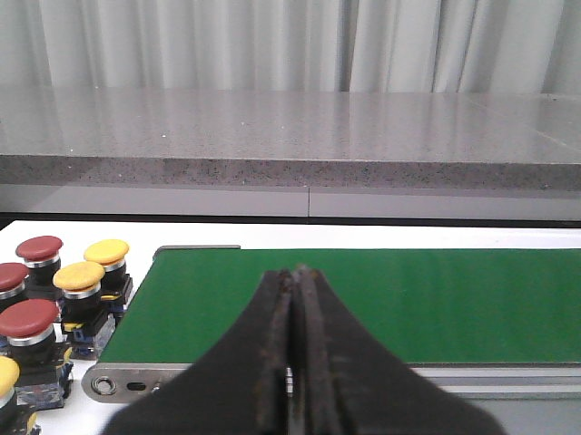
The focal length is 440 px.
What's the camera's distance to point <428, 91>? 109.0 cm.
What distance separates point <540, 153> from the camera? 61.2 cm.
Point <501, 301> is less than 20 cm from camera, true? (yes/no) No.
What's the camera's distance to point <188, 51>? 102.3 cm.
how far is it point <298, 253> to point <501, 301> 17.0 cm.
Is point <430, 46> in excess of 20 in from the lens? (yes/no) Yes.
